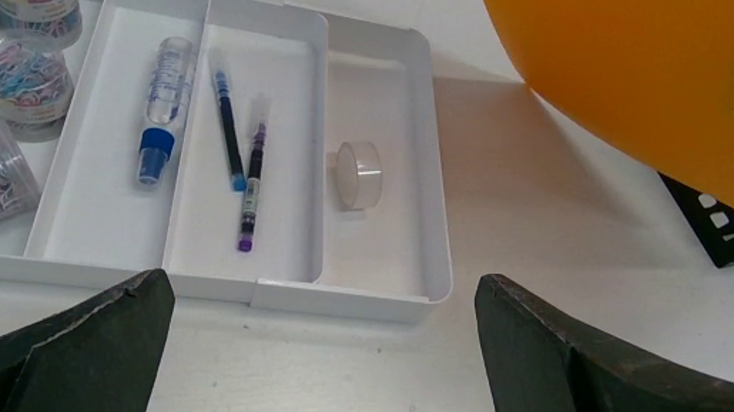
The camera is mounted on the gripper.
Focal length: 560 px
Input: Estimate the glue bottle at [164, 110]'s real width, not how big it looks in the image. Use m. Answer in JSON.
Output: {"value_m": 0.028}
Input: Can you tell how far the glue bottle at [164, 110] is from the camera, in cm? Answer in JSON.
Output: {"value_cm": 41.0}
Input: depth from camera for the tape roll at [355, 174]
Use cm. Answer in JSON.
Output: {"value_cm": 41.4}
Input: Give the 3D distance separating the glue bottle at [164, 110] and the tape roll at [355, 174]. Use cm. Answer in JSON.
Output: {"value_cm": 14.8}
